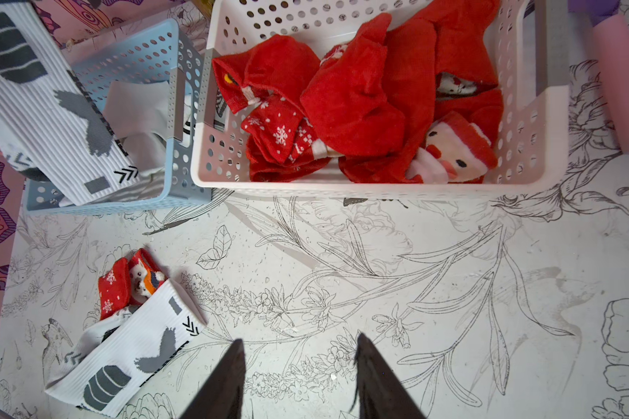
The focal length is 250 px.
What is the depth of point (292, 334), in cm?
28.2
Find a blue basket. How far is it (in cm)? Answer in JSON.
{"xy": [128, 61], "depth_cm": 35.7}
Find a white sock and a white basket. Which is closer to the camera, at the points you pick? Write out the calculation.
White sock: at (164, 324), depth ~ 33.0 cm
White basket: at (322, 23), depth ~ 28.9 cm
Compare the depths: 28.9 < 33.0
Answer: white basket
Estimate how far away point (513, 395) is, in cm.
20.6
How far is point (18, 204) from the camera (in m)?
0.589
